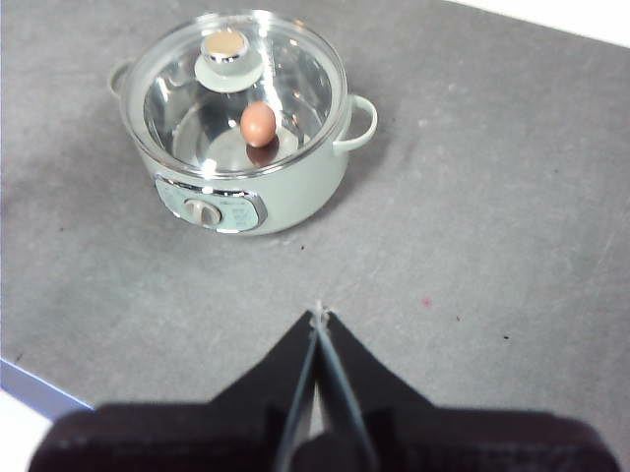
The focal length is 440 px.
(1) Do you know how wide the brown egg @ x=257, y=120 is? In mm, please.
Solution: 40 mm
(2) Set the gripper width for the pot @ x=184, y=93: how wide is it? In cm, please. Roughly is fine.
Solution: 24 cm
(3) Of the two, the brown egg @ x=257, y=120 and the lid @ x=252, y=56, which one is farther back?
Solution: the brown egg
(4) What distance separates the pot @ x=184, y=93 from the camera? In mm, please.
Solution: 529 mm
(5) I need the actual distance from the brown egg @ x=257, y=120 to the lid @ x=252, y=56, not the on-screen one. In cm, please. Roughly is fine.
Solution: 9 cm
